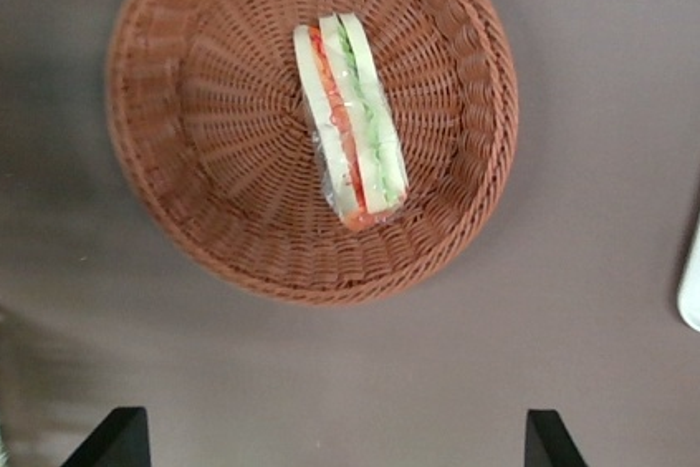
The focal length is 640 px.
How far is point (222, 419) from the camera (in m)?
0.62
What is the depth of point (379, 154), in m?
0.40
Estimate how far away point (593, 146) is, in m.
0.50
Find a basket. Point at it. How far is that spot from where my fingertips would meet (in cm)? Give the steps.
Where the fingertips would meet: pixel (342, 418), depth: about 16.3 cm
Basket: pixel (204, 121), depth: about 50.3 cm
Forward = object depth - fingertip depth = 50.3 - 16.3 = 34.0 cm
Right of the fingertips: about -13.4 cm
Down from the fingertips: about -12.3 cm
Distance = sqrt(forward^2 + right^2 + down^2) = sqrt(34.0^2 + (-13.4)^2 + (-12.3)^2) = 38.6 cm
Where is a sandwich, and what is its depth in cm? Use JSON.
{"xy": [348, 121], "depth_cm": 40.8}
